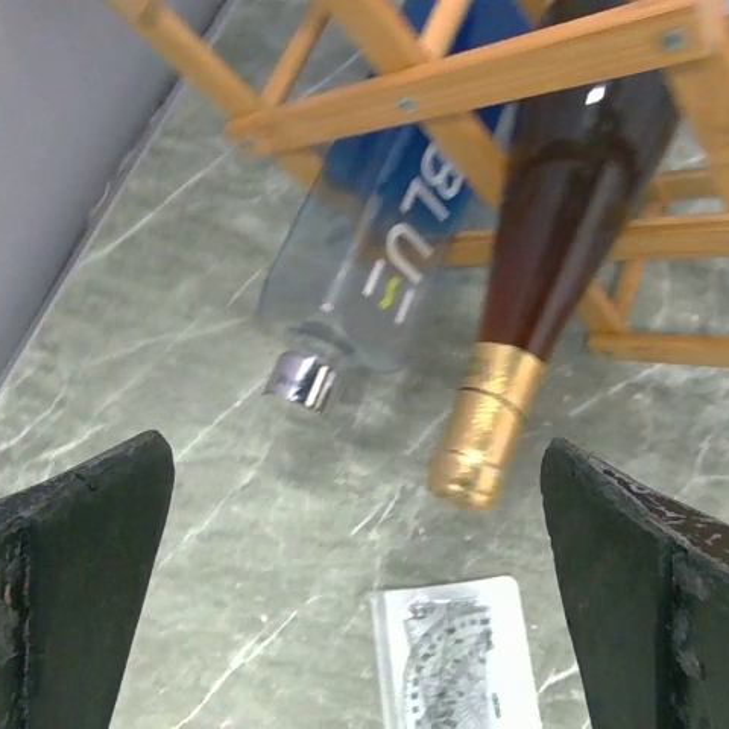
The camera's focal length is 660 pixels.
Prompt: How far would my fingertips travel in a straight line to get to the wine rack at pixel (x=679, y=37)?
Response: 15.8 cm

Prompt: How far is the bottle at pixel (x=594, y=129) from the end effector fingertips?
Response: 18.7 cm

